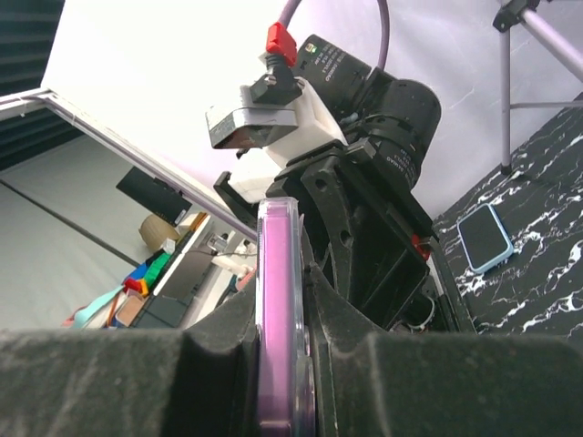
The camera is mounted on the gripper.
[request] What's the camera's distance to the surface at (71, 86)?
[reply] 33.8 inches, roughly.
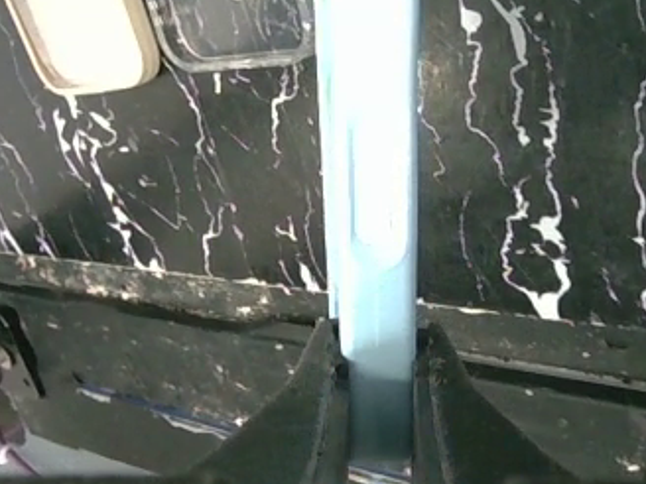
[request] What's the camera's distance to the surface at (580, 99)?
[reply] 8.5 inches, roughly.
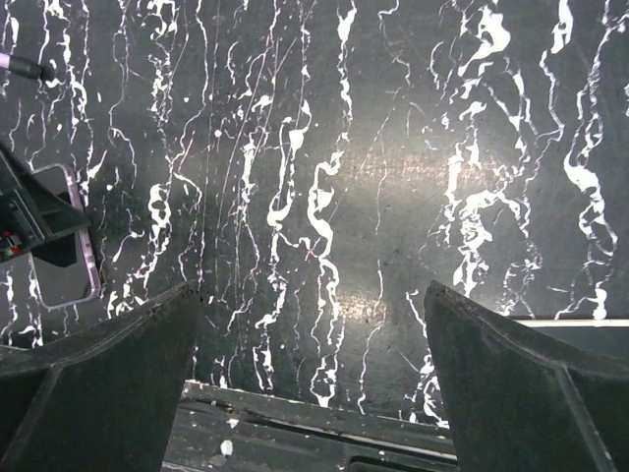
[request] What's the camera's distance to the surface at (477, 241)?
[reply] 13.1 inches, roughly.
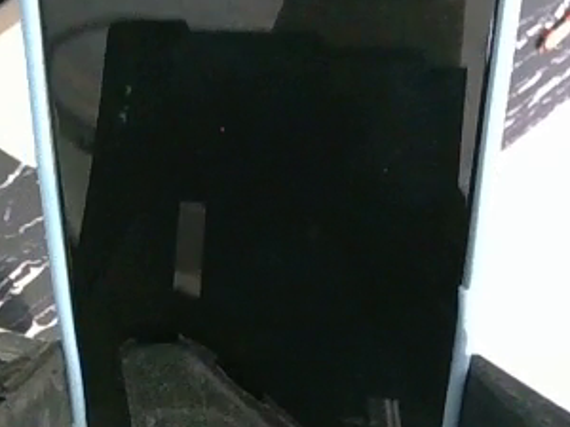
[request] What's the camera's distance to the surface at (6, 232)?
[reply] 13.5 inches, roughly.
